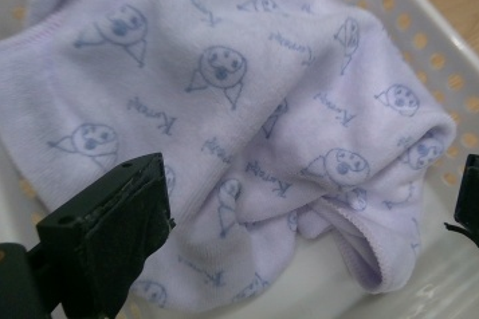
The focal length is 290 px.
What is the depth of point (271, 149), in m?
0.150
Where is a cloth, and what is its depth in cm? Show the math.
Location: (286, 150)
Edge pixels: (11, 154), (440, 154)
Size in the image = 440 − 11 = 429 px
Actual size ≈ 20.1 cm
Depth = focal length × actual size / size in the image = 290 × 20.1 / 429 = 13.6 cm
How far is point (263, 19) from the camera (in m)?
0.136
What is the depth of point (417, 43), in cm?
16.7
